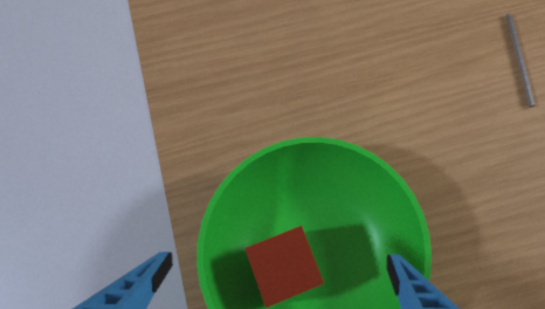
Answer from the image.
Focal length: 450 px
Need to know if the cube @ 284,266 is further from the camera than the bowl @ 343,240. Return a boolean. False
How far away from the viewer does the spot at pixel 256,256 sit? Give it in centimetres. 20.6 centimetres
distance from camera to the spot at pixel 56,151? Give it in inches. 10.4 inches
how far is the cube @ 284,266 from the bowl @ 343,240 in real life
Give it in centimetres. 4.5 centimetres
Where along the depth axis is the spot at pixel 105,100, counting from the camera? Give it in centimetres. 27.1 centimetres
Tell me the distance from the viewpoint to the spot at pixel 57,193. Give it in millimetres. 257 millimetres
